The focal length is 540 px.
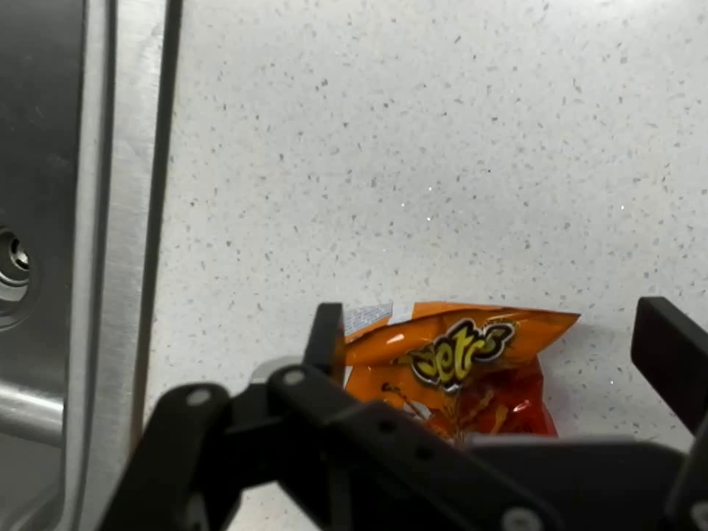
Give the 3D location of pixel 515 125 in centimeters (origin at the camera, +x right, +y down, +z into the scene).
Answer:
(7.5, -6.5, 24.5)

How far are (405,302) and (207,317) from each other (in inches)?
4.28

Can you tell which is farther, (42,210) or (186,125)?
(42,210)

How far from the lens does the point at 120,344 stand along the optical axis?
12.18 inches

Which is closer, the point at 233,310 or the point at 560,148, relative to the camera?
the point at 560,148

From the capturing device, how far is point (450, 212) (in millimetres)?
260

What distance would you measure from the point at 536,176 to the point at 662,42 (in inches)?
3.01

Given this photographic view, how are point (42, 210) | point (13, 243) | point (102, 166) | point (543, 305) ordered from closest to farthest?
1. point (543, 305)
2. point (102, 166)
3. point (42, 210)
4. point (13, 243)

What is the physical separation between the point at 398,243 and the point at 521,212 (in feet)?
0.202

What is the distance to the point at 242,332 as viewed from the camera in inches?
11.68

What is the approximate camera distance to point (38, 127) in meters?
0.433

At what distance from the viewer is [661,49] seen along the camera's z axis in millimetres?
225

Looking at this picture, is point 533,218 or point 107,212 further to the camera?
point 107,212

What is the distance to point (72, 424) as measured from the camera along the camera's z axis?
33.4cm

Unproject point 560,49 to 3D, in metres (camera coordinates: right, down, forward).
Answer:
(0.092, -0.096, 0.233)

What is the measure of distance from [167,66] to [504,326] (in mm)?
202

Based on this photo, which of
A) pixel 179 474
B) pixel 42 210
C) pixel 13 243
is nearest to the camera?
pixel 179 474

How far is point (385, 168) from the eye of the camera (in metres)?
0.261

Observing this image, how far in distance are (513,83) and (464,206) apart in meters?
0.060

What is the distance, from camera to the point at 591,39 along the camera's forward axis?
0.753 ft

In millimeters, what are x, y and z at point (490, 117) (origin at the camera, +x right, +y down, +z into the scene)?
(64, -69, 246)

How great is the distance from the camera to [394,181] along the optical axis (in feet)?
0.857

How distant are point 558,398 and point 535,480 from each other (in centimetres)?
20.6
